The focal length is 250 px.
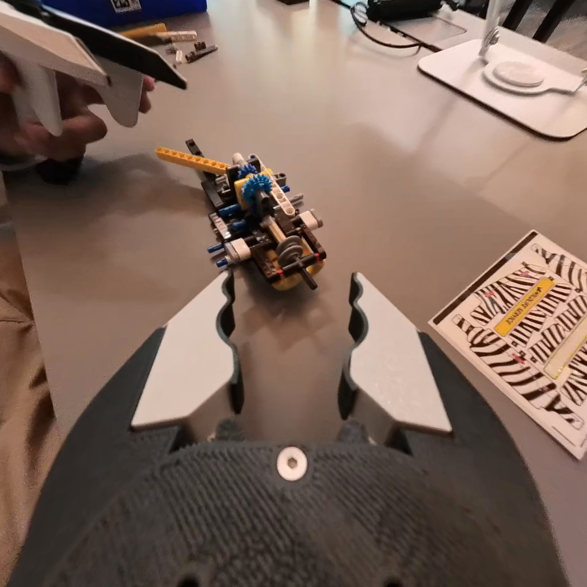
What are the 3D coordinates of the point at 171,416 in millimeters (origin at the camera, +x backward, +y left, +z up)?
(-62, 31, -31)

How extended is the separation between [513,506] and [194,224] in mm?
238

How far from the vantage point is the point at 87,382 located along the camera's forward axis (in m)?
0.16

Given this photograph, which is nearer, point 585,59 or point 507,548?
point 507,548

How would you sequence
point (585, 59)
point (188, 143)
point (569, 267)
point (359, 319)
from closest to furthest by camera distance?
point (359, 319) < point (569, 267) < point (188, 143) < point (585, 59)

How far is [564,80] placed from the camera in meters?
0.34

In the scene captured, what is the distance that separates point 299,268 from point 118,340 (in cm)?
13.4

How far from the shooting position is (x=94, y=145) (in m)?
0.27

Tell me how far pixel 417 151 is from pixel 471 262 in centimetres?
14.7

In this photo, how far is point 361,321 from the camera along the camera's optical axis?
10.0 cm

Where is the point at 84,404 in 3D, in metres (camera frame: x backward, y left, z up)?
(-0.151, 0.129, -0.068)

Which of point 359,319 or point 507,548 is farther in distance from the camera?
point 359,319

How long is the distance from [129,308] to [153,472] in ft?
0.54

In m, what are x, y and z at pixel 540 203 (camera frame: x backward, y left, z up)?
(-0.235, -0.236, 0.086)

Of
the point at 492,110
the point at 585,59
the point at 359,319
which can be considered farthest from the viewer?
the point at 585,59

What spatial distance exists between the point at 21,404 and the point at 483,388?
305 millimetres

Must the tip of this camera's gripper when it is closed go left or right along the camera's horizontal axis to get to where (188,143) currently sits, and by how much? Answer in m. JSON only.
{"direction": "left", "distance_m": 0.105}

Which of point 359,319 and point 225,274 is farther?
point 225,274

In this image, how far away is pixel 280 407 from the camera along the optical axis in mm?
152

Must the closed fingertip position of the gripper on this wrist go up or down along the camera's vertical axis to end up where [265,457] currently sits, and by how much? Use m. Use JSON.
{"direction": "down", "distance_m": 0.048}

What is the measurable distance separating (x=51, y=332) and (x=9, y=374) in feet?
0.14

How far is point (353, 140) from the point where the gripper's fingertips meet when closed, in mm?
211

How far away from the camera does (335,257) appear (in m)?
0.20

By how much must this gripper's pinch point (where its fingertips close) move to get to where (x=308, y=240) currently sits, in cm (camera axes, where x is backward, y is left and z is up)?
(-1.2, -1.0, 2.1)

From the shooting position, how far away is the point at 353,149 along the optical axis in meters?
0.27

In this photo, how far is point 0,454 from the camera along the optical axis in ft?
0.50

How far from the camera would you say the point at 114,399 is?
0.07m
